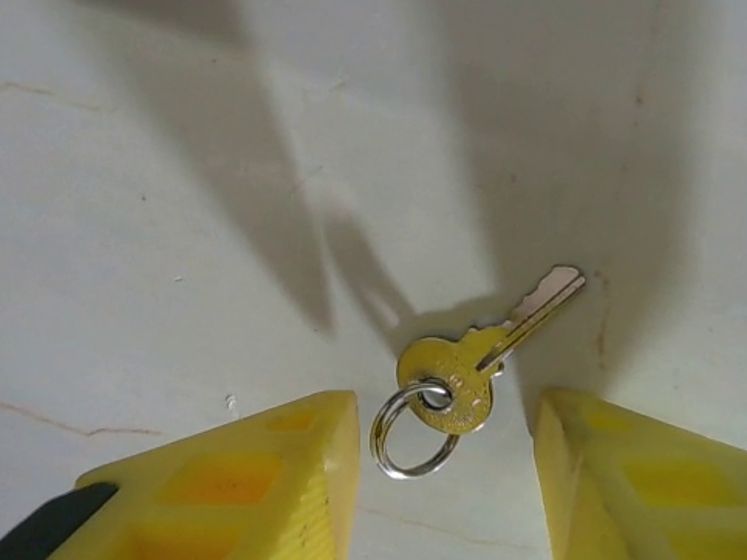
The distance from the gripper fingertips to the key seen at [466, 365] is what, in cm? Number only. 1.1
